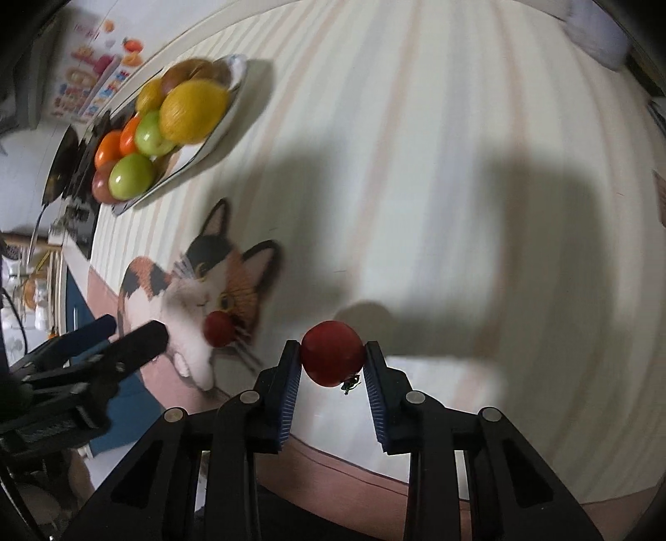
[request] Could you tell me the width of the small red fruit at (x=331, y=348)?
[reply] 2.9 cm.
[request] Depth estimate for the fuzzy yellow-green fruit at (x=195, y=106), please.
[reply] 14.4 cm.
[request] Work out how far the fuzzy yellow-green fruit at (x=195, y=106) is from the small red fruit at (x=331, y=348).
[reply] 20.0 cm.
